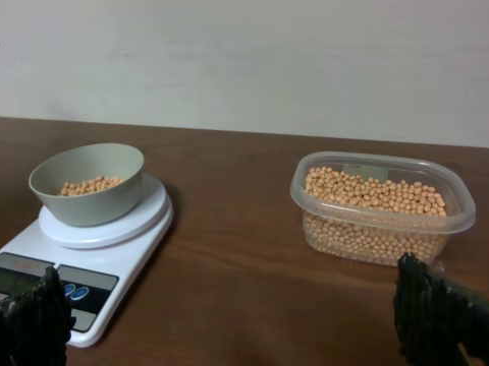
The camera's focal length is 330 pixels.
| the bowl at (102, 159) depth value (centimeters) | 40.9 |
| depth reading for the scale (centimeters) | 32.9 |
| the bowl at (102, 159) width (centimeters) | 9.9 |
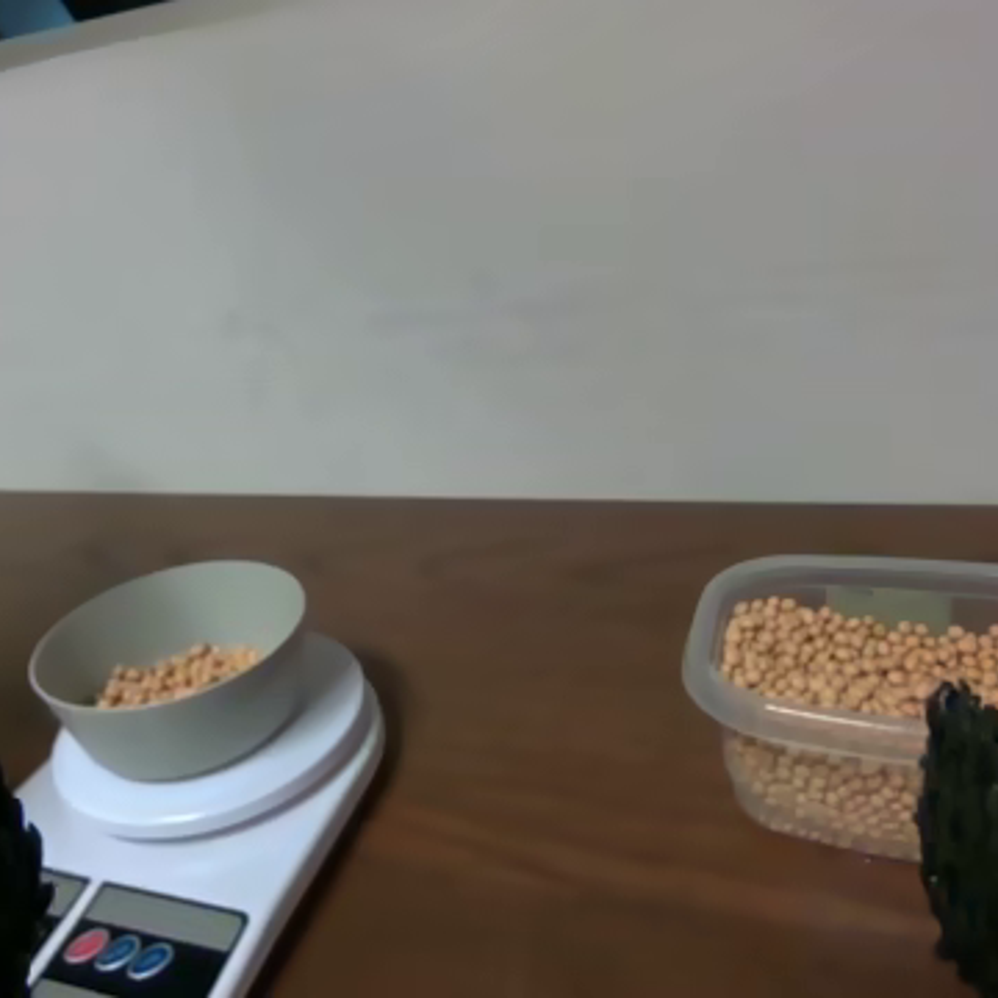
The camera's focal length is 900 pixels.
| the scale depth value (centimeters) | 35.0 |
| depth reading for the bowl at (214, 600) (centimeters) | 44.7 |
